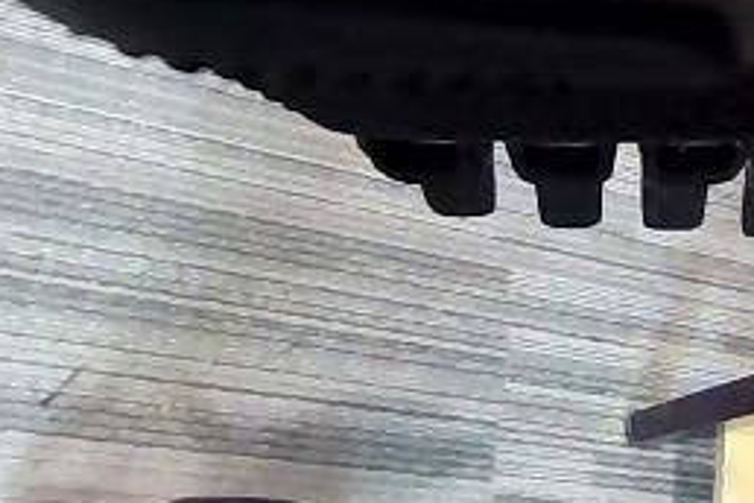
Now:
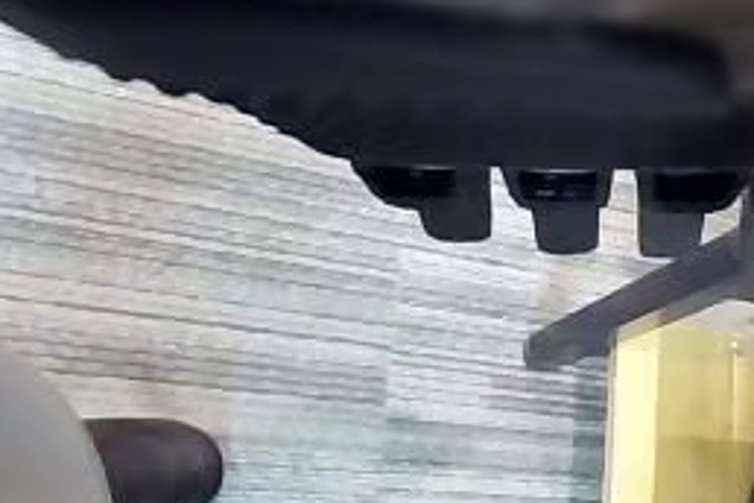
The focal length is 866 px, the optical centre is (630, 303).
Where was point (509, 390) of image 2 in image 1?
[611, 466]
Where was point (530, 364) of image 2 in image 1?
[631, 440]
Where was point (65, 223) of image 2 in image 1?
[203, 307]
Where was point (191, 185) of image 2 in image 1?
[317, 268]
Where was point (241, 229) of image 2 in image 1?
[362, 310]
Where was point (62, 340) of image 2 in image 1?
[197, 419]
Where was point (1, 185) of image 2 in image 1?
[145, 271]
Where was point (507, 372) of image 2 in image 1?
[608, 449]
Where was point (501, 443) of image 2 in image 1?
out of view
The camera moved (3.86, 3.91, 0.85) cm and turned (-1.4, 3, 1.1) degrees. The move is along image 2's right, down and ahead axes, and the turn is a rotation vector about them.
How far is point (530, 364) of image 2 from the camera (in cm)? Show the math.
Match in image 1: (631, 440)
Lens distortion: small
Corrected for the turn = (631, 440) rotated by (1.4, -3, -1.1) degrees = (588, 419)
Disparity in x = 588 - 530 = 58 px
Pixels from centre = 588 - 630 = -42 px
Depth = (focal length * move right - pixels from centre * move ahead) / disparity = (866 * 3.86 - (-42) * 0.85) / 58 = (3342.76 - (-35.7)) / 58 = 3378.46 / 58 = 58.2 cm
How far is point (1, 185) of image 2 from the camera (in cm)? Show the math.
Match in image 1: (145, 271)
Lens distortion: small
Corrected for the turn = (145, 271) rotated by (1.4, -3, -1.1) degrees = (82, 259)
Disparity in x = 82 - 1 = 81 px
Pixels from centre = 82 - 630 = -548 px
Depth = (focal length * move right - pixels from centre * move ahead) / disparity = (866 * 3.86 - (-548) * 0.85) / 81 = (3342.76 - (-465.8)) / 81 = 3808.56 / 81 = 47.0 cm
